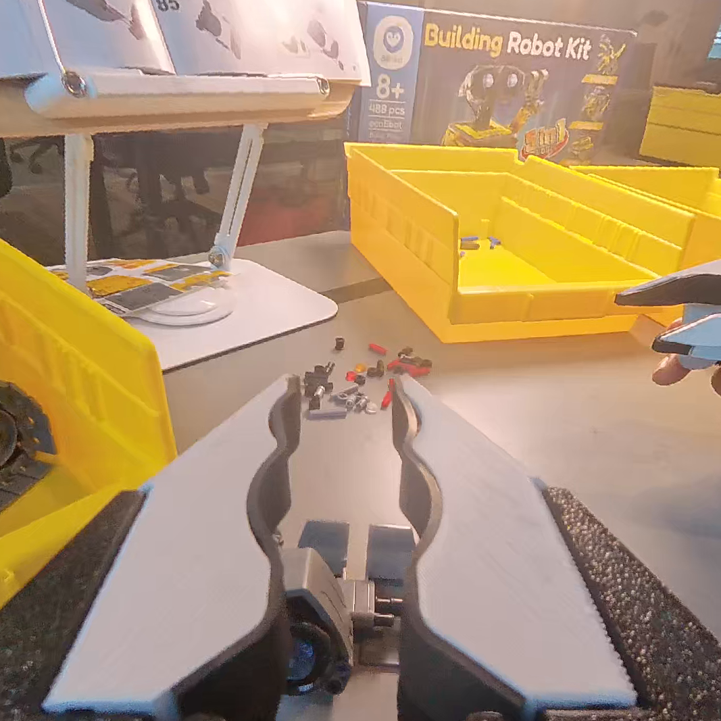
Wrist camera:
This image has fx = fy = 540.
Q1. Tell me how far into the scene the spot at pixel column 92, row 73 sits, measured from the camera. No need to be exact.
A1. The distance from the camera to the spot at pixel column 92, row 73 is 30 cm.

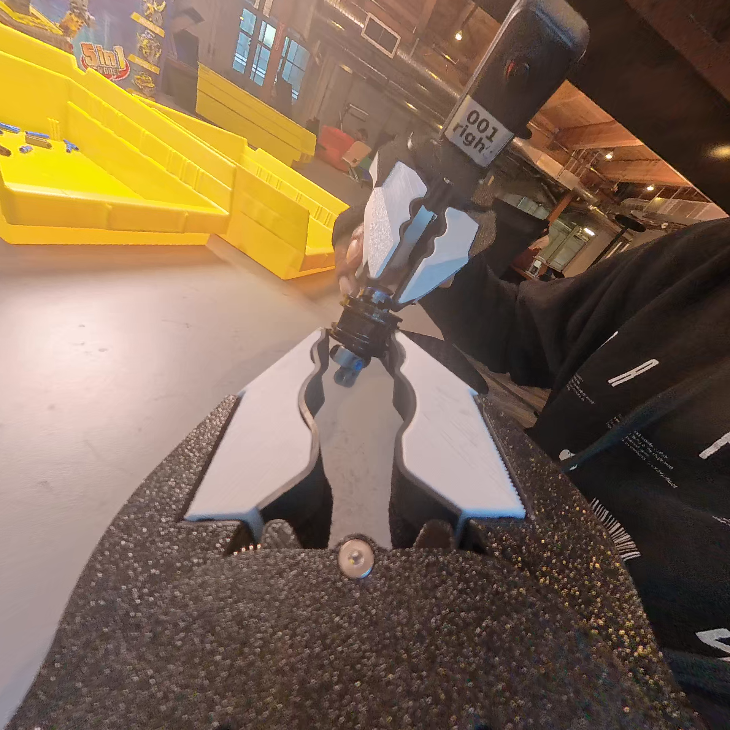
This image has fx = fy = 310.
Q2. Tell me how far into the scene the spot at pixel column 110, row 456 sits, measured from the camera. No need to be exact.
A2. The distance from the camera to the spot at pixel column 110, row 456 is 16 cm.

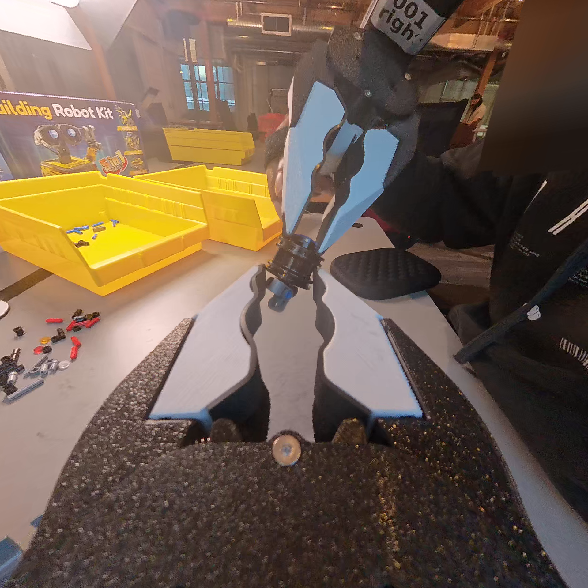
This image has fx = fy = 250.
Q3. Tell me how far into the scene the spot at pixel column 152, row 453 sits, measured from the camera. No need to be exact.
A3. The distance from the camera to the spot at pixel column 152, row 453 is 5 cm.

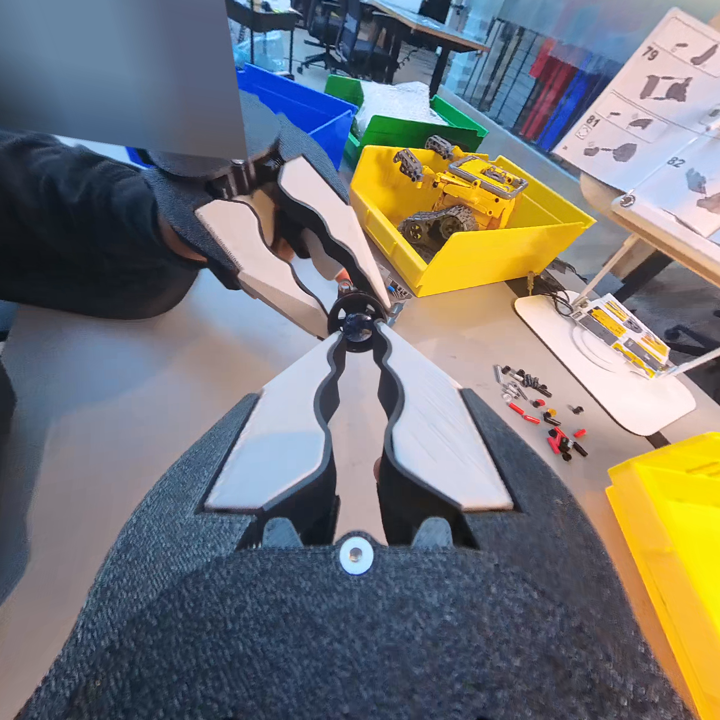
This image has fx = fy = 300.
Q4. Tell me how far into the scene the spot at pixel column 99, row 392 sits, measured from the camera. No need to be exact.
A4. The distance from the camera to the spot at pixel column 99, row 392 is 24 cm.

